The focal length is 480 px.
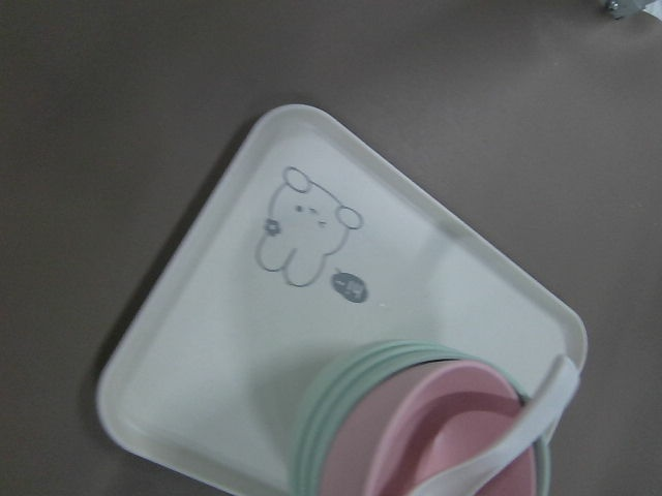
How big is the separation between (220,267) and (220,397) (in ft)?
0.265

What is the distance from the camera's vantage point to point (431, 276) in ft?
1.160

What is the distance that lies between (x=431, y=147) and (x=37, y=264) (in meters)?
0.264

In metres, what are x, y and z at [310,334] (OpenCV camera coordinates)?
(-0.014, 0.055, 0.319)

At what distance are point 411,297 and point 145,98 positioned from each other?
0.713 ft

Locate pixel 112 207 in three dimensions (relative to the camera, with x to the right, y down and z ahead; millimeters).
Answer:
(-127, -25, 278)

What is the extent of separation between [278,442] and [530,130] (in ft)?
0.995

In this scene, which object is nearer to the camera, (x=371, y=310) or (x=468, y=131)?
(x=371, y=310)

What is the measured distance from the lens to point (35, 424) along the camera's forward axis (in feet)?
0.865

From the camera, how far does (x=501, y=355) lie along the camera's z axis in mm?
377

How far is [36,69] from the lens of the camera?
0.864 feet

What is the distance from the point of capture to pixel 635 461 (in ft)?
1.424

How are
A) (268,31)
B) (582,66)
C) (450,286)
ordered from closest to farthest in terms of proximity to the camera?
(268,31)
(450,286)
(582,66)

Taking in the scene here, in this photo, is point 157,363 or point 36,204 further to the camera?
point 157,363

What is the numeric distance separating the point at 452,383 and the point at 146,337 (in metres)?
0.178

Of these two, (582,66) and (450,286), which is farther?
(582,66)

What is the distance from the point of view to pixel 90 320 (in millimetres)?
273

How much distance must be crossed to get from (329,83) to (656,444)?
439 millimetres

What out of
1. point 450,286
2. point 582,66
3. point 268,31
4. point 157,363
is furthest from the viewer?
point 582,66

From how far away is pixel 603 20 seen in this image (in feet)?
1.356

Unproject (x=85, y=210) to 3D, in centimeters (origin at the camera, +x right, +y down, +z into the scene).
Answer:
(-13.9, -2.3, 27.2)

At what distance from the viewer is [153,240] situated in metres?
0.286

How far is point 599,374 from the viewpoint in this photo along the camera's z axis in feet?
1.368
